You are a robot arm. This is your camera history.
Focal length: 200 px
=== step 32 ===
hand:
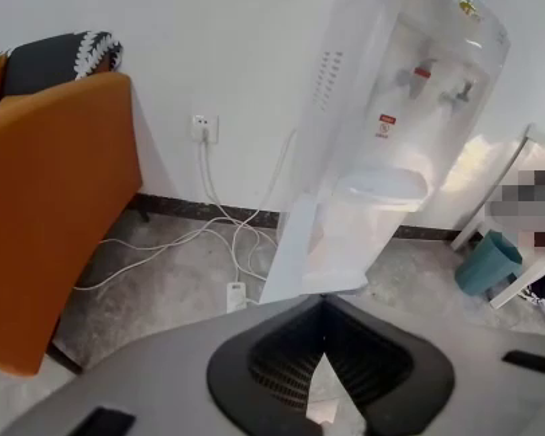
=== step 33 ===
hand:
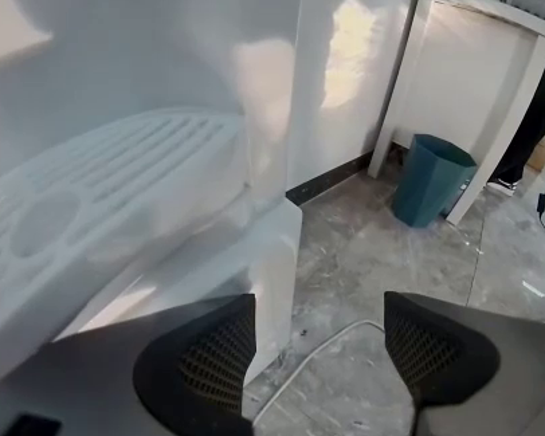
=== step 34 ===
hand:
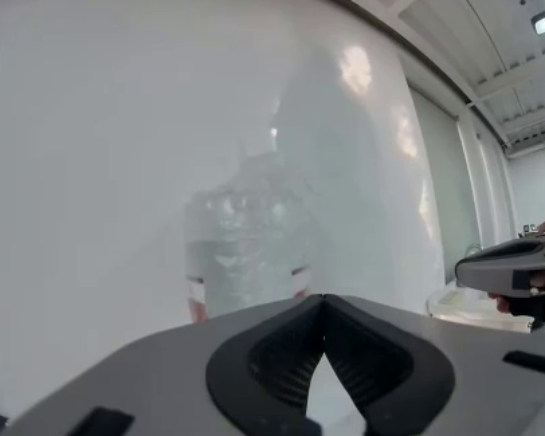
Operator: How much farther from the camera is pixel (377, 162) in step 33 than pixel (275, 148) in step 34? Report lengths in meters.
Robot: 0.167 meters
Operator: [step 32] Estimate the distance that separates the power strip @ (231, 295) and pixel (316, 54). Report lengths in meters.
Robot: approximately 0.716 meters
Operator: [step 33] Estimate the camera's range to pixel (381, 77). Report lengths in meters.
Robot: approximately 0.541 meters
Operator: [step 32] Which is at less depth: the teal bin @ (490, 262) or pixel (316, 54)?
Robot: pixel (316, 54)
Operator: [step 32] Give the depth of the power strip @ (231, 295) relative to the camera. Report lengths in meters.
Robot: approximately 0.608 meters
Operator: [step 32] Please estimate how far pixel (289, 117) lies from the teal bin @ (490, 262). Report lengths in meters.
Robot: approximately 1.005 meters
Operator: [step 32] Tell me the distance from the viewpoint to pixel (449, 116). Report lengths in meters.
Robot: approximately 0.268 meters
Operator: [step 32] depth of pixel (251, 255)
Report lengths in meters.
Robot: approximately 0.759 meters
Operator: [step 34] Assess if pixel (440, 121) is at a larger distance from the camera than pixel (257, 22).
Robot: yes
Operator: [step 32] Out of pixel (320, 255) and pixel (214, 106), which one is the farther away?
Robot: pixel (320, 255)
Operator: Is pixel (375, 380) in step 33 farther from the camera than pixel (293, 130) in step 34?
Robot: no
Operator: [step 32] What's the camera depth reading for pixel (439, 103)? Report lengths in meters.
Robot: approximately 0.256 meters
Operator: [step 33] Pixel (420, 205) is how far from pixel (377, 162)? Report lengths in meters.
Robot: approximately 0.324 meters
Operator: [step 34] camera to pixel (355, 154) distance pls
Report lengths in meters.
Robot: approximately 0.755 meters
